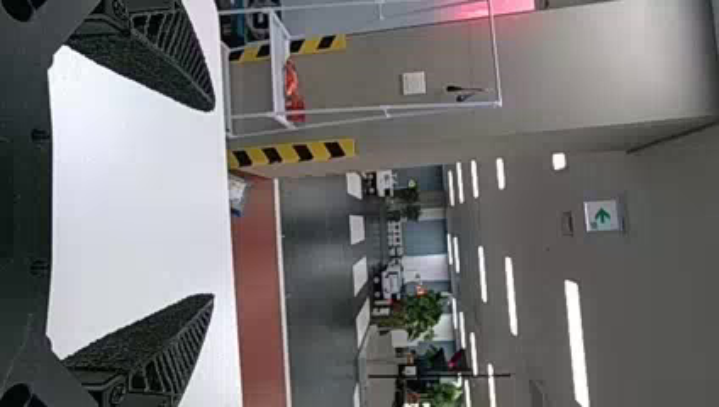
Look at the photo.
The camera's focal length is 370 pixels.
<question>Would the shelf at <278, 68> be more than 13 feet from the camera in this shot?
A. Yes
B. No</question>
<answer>B</answer>
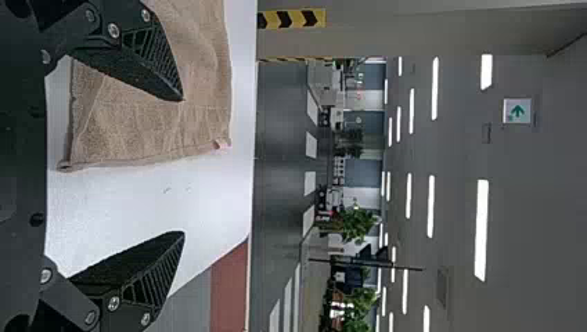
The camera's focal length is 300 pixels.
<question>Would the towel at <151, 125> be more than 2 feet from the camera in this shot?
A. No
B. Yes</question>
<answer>A</answer>
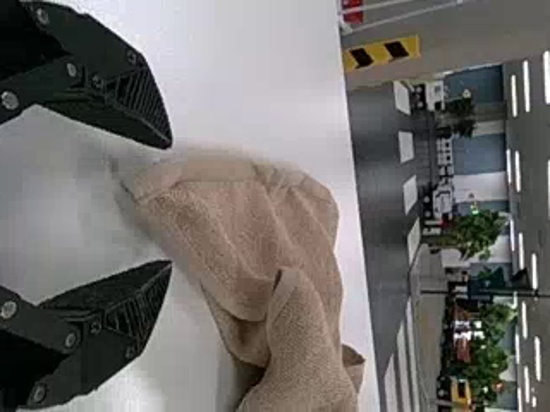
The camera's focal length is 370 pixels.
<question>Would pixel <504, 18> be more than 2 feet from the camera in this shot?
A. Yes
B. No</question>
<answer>A</answer>
